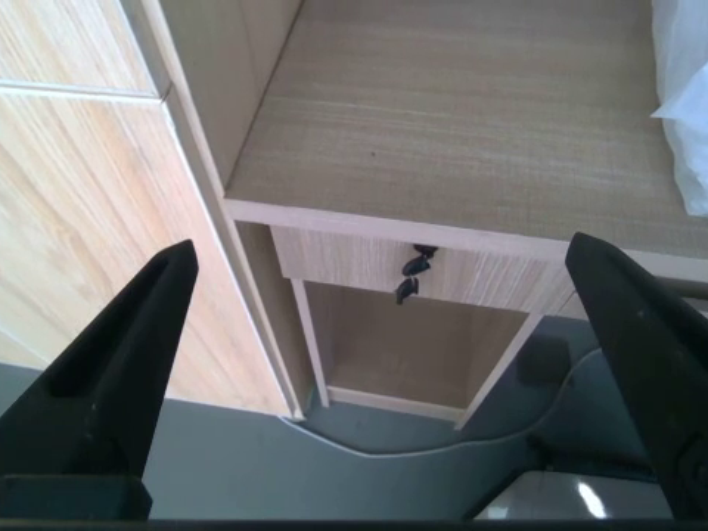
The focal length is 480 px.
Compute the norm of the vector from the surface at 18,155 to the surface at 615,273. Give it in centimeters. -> Going straight from the surface at 18,155 to the surface at 615,273 covers 41.4 cm.
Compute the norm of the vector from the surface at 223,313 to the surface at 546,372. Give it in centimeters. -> Going straight from the surface at 223,313 to the surface at 546,372 covers 75.1 cm.
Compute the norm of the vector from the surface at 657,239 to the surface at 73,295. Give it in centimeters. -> Going straight from the surface at 657,239 to the surface at 73,295 covers 61.1 cm.
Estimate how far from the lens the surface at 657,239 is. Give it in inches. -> The distance from the camera to the surface at 657,239 is 14.9 in.
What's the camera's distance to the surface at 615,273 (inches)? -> The surface at 615,273 sits 4.5 in from the camera.
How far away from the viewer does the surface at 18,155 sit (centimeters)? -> From the lens, the surface at 18,155 is about 36.1 cm away.
